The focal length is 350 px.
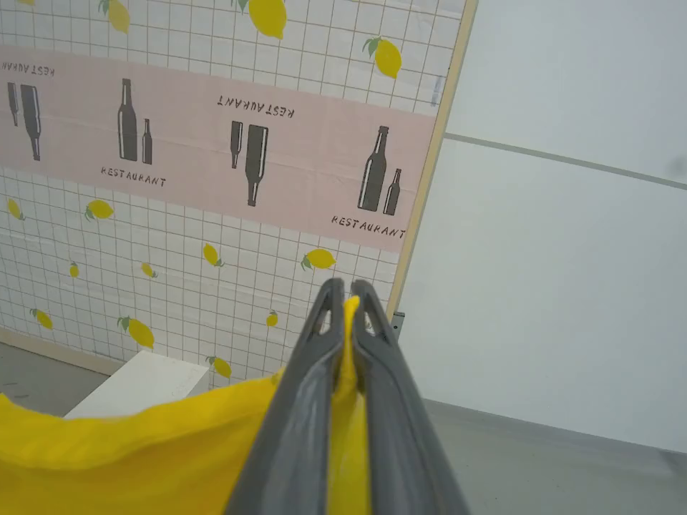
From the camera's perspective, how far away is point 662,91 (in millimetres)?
795

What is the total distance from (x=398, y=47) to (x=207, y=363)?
0.936 m

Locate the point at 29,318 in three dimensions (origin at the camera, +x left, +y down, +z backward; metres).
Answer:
(0.987, 0.193, -1.064)

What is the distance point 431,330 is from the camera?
1.079 meters

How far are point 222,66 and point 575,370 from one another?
1.252 meters

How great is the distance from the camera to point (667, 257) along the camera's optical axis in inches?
36.09

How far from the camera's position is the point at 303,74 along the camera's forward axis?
0.730 m

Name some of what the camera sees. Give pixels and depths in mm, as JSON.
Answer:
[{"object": "floor", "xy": [557, 443], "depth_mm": 1165}, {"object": "white box", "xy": [141, 382], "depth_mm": 931}]

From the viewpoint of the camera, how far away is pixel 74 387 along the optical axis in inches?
41.13

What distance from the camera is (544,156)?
87.5 cm

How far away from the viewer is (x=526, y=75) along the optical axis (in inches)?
32.25

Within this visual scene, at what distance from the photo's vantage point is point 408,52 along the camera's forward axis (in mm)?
693

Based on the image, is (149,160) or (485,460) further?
(485,460)

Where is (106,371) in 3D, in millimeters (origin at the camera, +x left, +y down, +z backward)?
(750, 364, -1093)

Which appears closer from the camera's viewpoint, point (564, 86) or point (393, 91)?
point (393, 91)

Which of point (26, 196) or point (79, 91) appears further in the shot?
point (26, 196)

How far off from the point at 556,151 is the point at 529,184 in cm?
9.6

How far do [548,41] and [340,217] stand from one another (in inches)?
24.18
